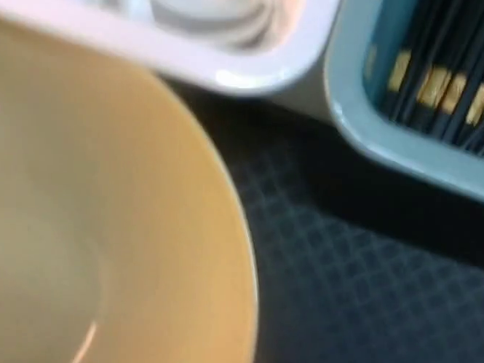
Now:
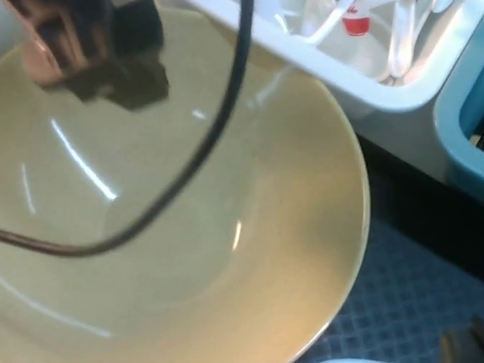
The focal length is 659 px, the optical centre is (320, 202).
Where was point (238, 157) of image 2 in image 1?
[69, 177]
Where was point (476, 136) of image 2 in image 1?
[404, 55]
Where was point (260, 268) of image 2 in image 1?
[139, 323]
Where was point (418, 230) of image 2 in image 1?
[347, 205]
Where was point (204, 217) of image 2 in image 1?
[49, 262]
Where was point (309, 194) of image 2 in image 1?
[175, 224]
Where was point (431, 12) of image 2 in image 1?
out of view
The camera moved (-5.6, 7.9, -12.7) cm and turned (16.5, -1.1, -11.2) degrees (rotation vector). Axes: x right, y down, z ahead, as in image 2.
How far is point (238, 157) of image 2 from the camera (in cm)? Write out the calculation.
Same point in image 1: (69, 177)
Lens distortion: small
Corrected for the turn = (69, 177) rotated by (-16.5, 1.1, 11.2) degrees = (69, 320)
Disparity in x = 69 - 238 = -169 px
Pixels from centre = 69 - 320 = -251 px
Depth = (focal length * move right - pixels from centre * move ahead) / disparity = (659 * (-5.6) - (-251) * (-12.7)) / (-169) = (-3690.4 - 3187.7) / (-169) = -6878.1 / (-169) = 40.7 cm
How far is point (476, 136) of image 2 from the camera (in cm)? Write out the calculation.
Same point in image 1: (404, 55)
Lens distortion: small
Corrected for the turn = (404, 55) rotated by (-16.5, 1.1, 11.2) degrees = (423, 266)
Disparity in y = 266 - 136 = 130 px
Pixels from centre = 266 - 202 = 64 px
Depth = (focal length * move down - pixels from centre * move ahead) / disparity = (659 * 7.9 - 64 * (-12.7)) / 130 = (5206.1 - (-812.8)) / 130 = 6018.9 / 130 = 46.3 cm
